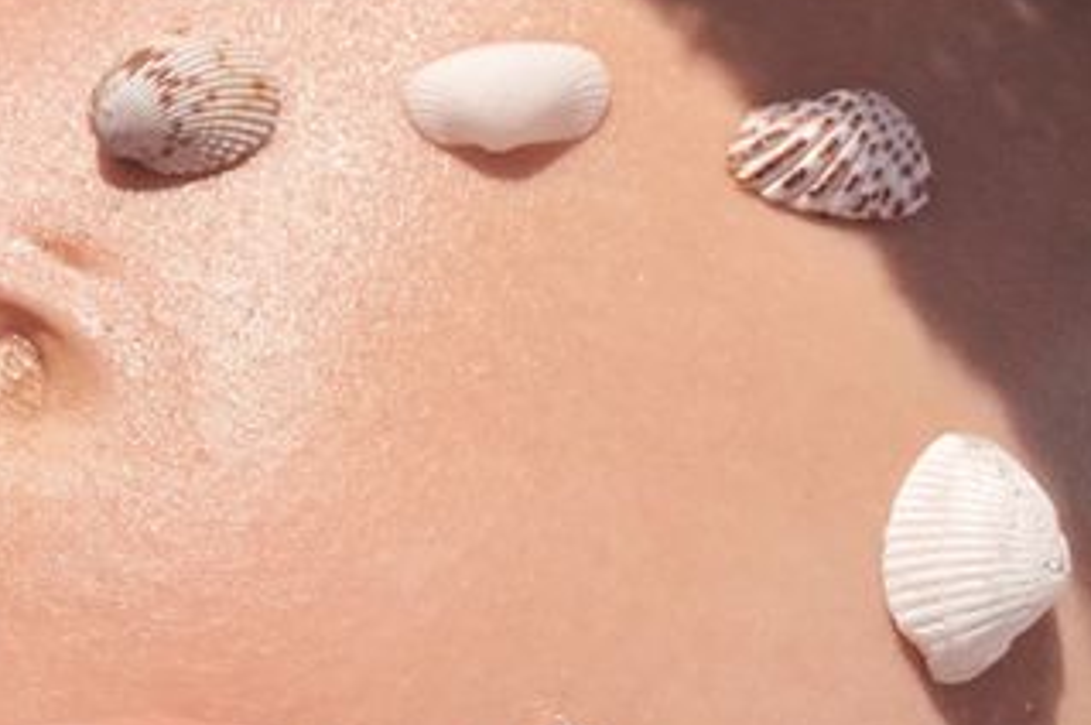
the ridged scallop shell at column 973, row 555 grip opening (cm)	2.8
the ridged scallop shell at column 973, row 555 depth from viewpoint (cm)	52.1
